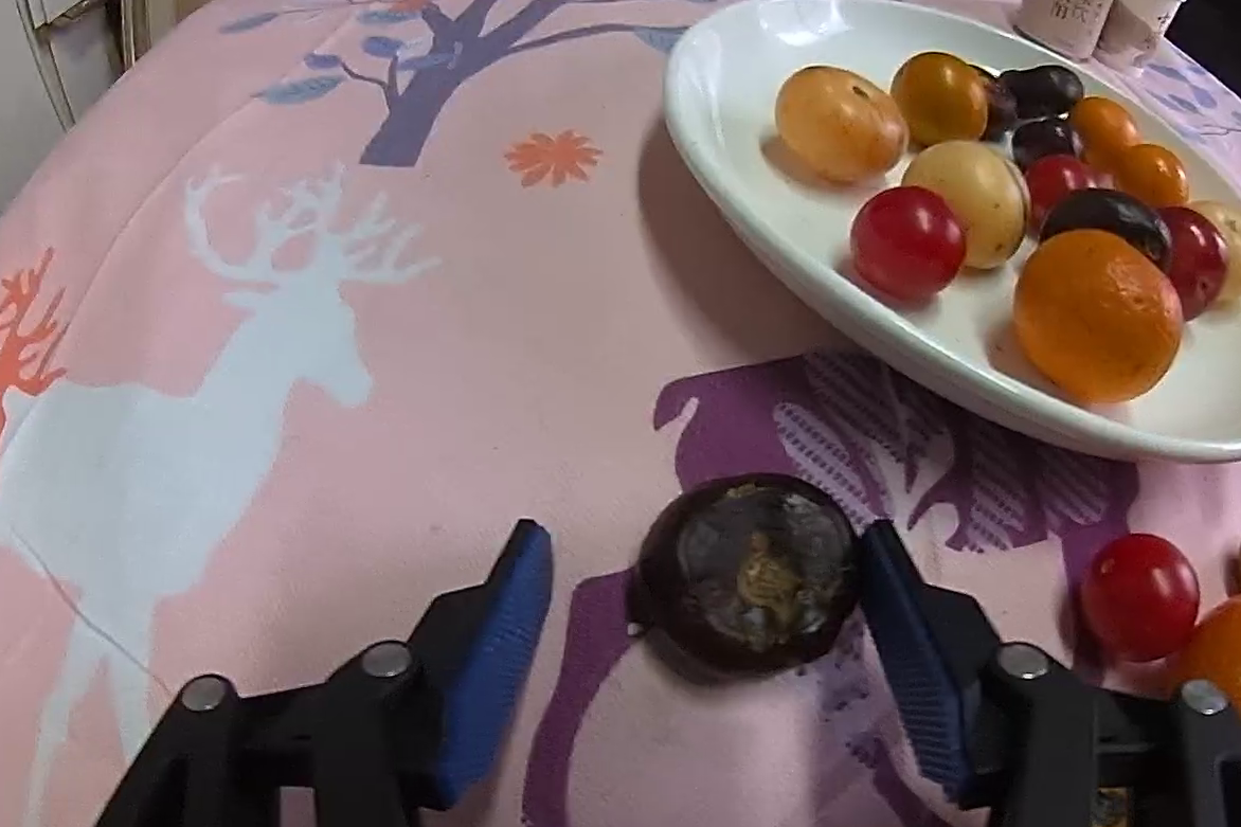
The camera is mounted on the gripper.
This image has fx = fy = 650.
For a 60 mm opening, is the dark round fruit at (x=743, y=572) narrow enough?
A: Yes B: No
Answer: A
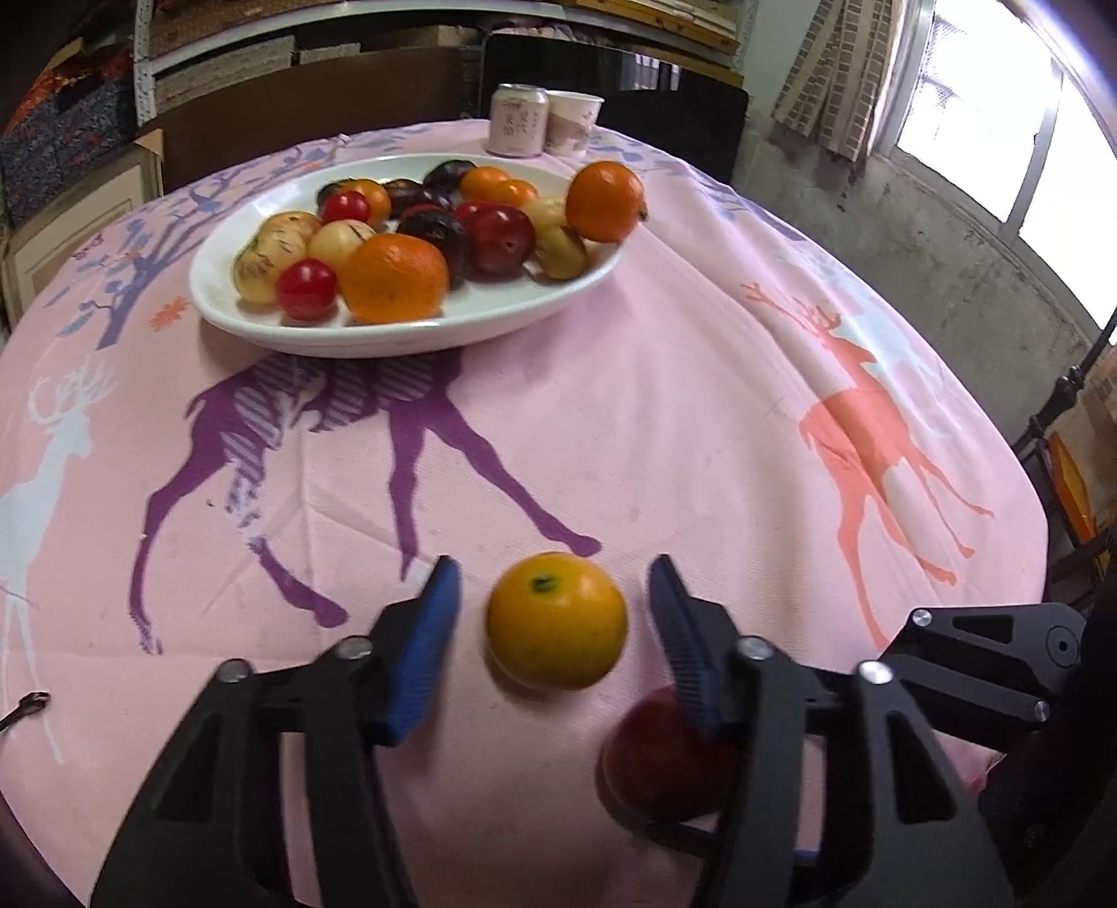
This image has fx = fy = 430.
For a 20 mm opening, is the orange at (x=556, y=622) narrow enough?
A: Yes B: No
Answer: B
